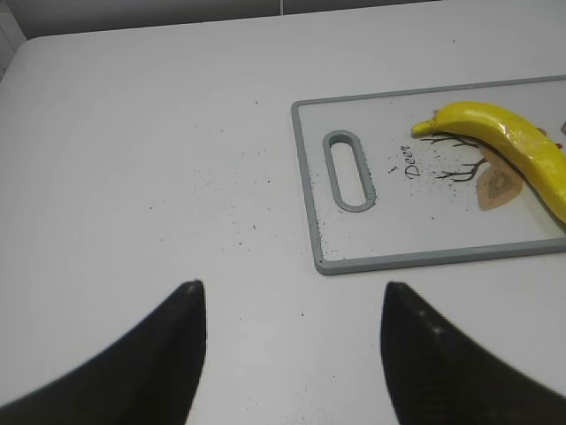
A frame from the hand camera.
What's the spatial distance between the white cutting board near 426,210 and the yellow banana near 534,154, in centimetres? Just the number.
11.2
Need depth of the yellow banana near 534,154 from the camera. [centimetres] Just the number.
40.7
